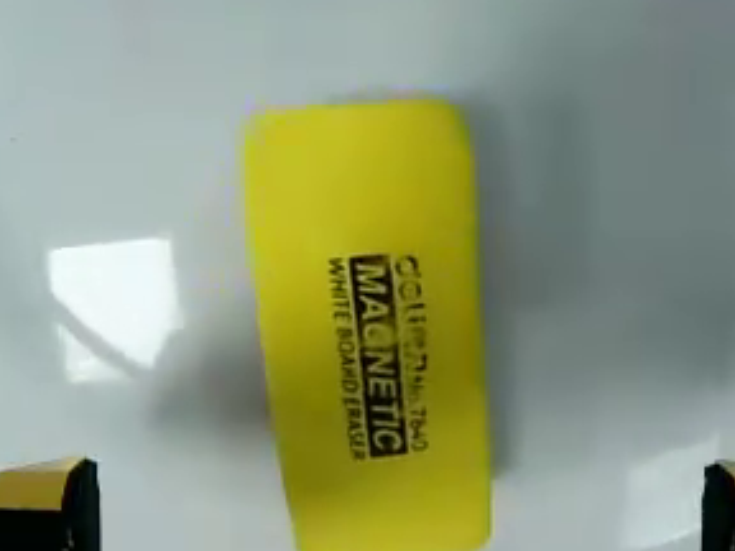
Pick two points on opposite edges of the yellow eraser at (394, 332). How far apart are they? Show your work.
Real size ≈ 4.7 cm
Opposite edges: (261, 342), (479, 327)
Apparent size = √((479 - 261)² + (342 - 327)²) = 219 px
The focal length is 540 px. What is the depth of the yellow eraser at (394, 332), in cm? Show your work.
Distance = focal length · real size / apparent size = 540 · 4.7 / 219 = 11.6 cm
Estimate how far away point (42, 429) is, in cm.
13.0
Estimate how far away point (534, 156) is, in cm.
14.1
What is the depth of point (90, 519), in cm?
7.7
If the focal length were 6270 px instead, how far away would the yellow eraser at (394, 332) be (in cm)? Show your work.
Distance = focal length · real size / apparent size = 6270 · 4.7 / 219 = 134.6 cm
